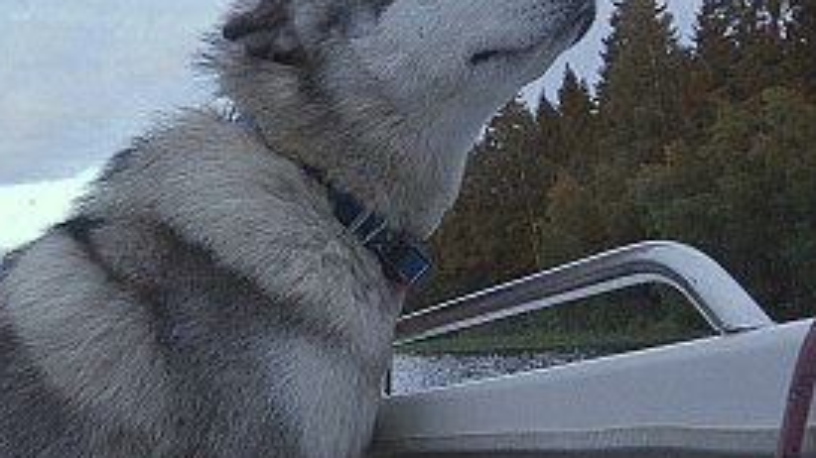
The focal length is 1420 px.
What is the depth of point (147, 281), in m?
1.278
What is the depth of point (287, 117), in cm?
141.4
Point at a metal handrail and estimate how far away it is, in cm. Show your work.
Position in the image: (597, 281)
Edge pixels: (400, 319), (737, 278)
Span in pixels = √((737 - 400)² + (319 - 278)²) = 339 px
Real span ≈ 31.1 cm
Distance = focal length × real span / span in pixels = 1420 × 31.1 / 339 = 130.3 cm
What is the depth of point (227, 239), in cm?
127.8
